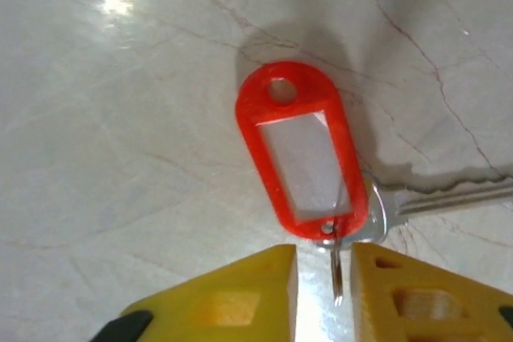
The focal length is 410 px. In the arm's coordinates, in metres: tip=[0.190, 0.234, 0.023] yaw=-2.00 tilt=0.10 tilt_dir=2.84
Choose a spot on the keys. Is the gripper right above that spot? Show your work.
Keys: at (376, 210)
Spot straight below the gripper: (322, 231)
Gap right in the image ~ 0.014 m
Gap up in the image ~ 0.004 m
Image right, in the arm's axes = (cos(yaw), sin(yaw)) = (cos(-2.00), sin(-2.00)) = (-0.416, -0.909)
Image up, in the arm's axes = (-sin(yaw), cos(yaw)) = (0.909, -0.416)
Move = gap right * image right + gap up * image up = 0.014 * (-0.416, -0.909) + 0.004 * (0.909, -0.416) = (-0.002, -0.014) m
Target = tip + move = (0.190, 0.234) + (-0.002, -0.014) = (0.188, 0.220) m
Distance to move = sqrt((-0.002)**2 + (-0.014)**2) = 0.014 m
Lined up (within 0.02 m)? 0.014 < 0.02, so yes
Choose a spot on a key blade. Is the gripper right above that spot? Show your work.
Key blade: at (458, 194)
Spot straight below the gripper: (322, 231)
Gap right in the image ~ 0.032 m
Gap up in the image ~ 0.009 m
Image right, in the arm's axes = (cos(yaw), sin(yaw)) = (cos(-2.00), sin(-2.00)) = (-0.416, -0.909)
Image up, in the arm's axes = (-sin(yaw), cos(yaw)) = (0.909, -0.416)
Move = gap right * image right + gap up * image up = 0.032 * (-0.416, -0.909) + 0.009 * (0.909, -0.416) = (-0.005, -0.033) m
Target = tip + move = (0.190, 0.234) + (-0.005, -0.033) = (0.185, 0.201) m
Distance to move = sqrt((-0.005)**2 + (-0.033)**2) = 0.033 m
Lined up (within 0.02 m)? 0.033 >= 0.02, so no
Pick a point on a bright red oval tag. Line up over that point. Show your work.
Bright red oval tag: at (302, 147)
Spot straight below the gripper: (322, 231)
Gap right in the image ~ -0.005 m
Gap up in the image ~ 0.024 m
Image right, in the arm's axes = (cos(yaw), sin(yaw)) = (cos(-2.00), sin(-2.00)) = (-0.416, -0.909)
Image up, in the arm's axes = (-sin(yaw), cos(yaw)) = (0.909, -0.416)
Move = gap right * image right + gap up * image up = -0.005 * (-0.416, -0.909) + 0.024 * (0.909, -0.416) = (0.024, -0.005) m
Target = tip + move = (0.190, 0.234) + (0.024, -0.005) = (0.214, 0.229) m
Distance to move = sqrt(0.024**2 + (-0.005)**2) = 0.025 m
Lined up already (within 0.02 m)? 0.025 >= 0.02, so no
